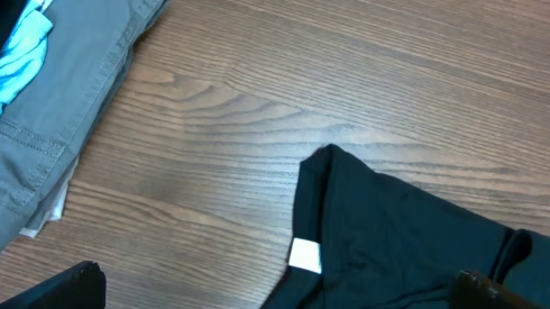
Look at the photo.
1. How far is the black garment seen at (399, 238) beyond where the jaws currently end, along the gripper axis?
0.214m
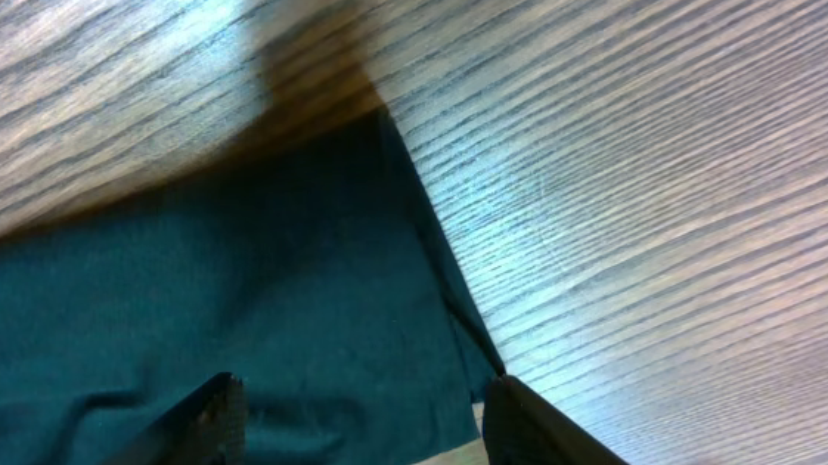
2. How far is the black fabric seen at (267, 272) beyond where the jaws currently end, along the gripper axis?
0.069m
